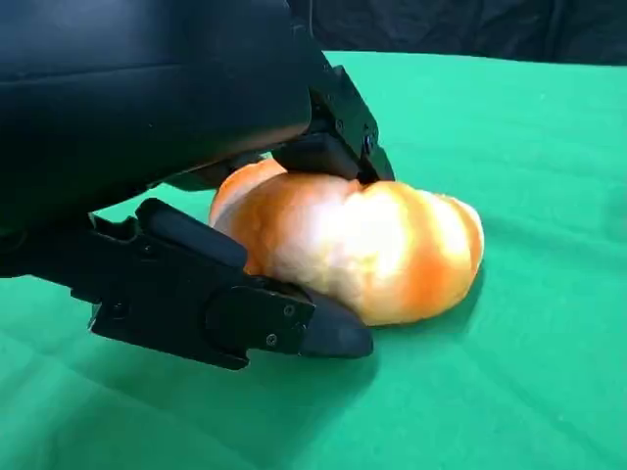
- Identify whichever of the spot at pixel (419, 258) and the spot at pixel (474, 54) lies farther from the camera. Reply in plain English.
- In terms of distance to the camera, between the spot at pixel (419, 258) and the spot at pixel (474, 54) the larger belongs to the spot at pixel (474, 54).
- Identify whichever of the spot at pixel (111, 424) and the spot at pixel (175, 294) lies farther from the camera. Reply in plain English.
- In terms of distance to the camera, between the spot at pixel (111, 424) and the spot at pixel (175, 294) the larger belongs to the spot at pixel (111, 424).
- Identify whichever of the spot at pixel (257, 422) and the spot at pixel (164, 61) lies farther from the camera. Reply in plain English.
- In terms of distance to the camera, between the spot at pixel (257, 422) and the spot at pixel (164, 61) the larger belongs to the spot at pixel (257, 422).
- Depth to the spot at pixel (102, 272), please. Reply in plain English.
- Seen from the camera, the spot at pixel (102, 272) lies at a depth of 7.4 cm.
